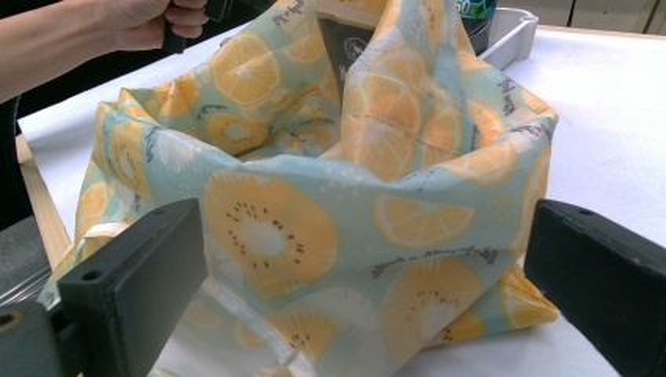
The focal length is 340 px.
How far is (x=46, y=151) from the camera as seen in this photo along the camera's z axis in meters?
0.383

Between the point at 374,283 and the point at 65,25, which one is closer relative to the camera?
the point at 374,283

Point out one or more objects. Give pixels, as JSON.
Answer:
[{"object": "bag", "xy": [314, 157]}]

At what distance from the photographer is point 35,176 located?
35.8 cm

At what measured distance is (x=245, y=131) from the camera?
26.7 centimetres

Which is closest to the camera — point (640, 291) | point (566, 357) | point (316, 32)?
point (640, 291)

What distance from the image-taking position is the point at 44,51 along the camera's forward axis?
0.321m

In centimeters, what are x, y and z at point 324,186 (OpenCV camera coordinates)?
(-0.2, -0.1, 9.8)

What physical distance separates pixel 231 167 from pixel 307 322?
0.207ft

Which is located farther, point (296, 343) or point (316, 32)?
point (316, 32)

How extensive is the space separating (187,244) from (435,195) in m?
0.071

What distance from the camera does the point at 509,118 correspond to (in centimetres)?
15.5

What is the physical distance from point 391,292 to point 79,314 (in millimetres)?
92

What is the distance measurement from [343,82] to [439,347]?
0.507ft

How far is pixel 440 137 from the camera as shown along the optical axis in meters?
0.137

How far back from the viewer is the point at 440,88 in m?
0.144

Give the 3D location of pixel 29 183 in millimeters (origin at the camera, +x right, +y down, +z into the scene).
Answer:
(-315, -5, 352)

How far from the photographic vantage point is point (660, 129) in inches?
9.44
